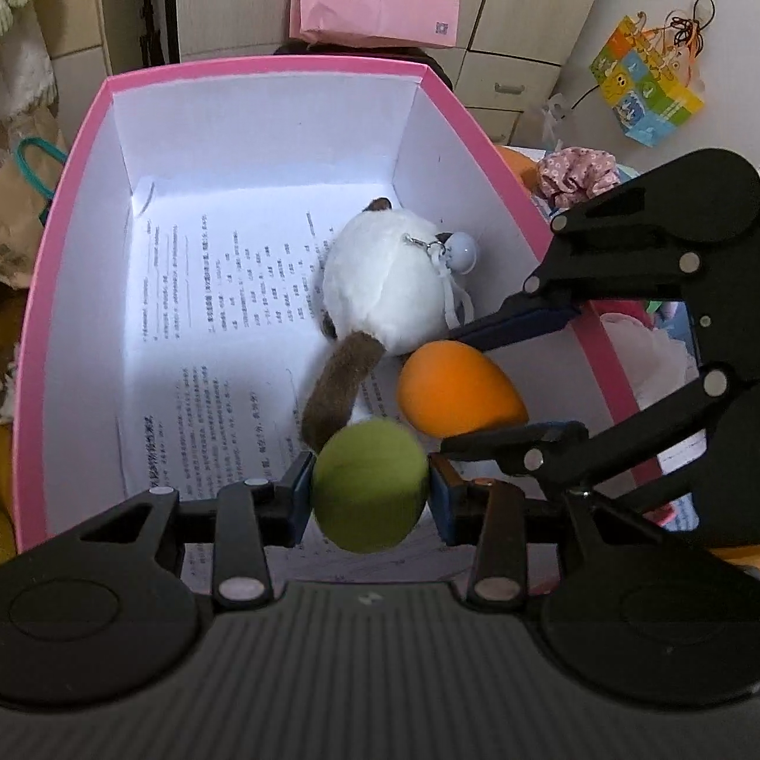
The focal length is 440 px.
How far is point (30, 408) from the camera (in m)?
0.10
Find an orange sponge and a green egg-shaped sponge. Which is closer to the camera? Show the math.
Orange sponge: pixel (451, 391), depth ≈ 15.6 cm
Green egg-shaped sponge: pixel (369, 473), depth ≈ 12.7 cm
Depths: 12.7 < 15.6
Closer: green egg-shaped sponge
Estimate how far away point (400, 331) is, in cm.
20.1
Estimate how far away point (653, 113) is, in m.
0.66
